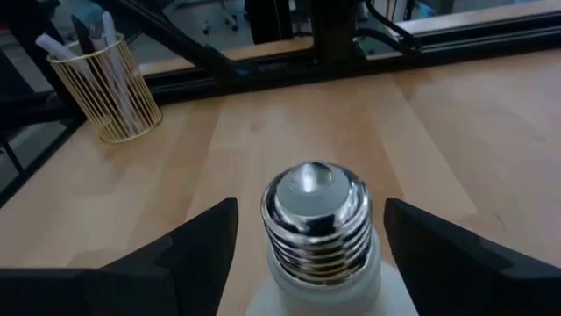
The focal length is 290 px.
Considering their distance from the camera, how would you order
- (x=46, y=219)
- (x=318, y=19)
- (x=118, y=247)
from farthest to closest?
(x=318, y=19), (x=46, y=219), (x=118, y=247)

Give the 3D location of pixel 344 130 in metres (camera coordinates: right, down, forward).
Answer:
(0.063, -0.029, 0.290)

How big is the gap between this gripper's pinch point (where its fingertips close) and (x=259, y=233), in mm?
108

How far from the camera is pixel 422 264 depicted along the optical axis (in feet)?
0.266

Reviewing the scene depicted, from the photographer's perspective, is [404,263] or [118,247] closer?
[404,263]

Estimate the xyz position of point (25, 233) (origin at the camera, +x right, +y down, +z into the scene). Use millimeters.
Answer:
(-225, 64, 247)

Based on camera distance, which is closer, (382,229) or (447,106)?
(382,229)

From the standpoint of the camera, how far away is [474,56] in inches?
14.15

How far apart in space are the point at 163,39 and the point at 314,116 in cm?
20.7

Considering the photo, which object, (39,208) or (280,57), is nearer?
(39,208)

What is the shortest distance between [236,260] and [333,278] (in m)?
0.130

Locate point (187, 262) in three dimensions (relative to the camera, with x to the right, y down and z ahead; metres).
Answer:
(-0.022, 0.023, 0.064)

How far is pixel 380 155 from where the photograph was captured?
253 mm

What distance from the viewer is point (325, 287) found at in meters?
0.080

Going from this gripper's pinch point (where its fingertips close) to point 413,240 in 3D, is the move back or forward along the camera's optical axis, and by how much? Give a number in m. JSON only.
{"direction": "back", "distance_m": 0.024}

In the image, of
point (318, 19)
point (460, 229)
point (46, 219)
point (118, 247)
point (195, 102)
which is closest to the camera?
point (460, 229)

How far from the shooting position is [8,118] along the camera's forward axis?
1.403 ft

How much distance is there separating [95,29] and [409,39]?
37.3 centimetres

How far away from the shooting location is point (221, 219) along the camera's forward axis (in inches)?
3.37

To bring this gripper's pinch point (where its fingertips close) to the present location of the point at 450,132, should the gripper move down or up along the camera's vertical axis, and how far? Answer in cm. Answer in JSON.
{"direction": "up", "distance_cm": 4.3}

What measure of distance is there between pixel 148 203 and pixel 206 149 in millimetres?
80

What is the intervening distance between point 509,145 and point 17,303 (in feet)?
0.993

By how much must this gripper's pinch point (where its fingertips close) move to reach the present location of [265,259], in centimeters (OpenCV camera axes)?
(-2.3, 4.8, 8.1)

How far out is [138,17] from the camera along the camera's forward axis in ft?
1.082

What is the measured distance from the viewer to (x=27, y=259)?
0.223 m

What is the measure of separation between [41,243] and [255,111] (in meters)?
0.238

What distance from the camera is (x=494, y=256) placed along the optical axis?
0.208 feet
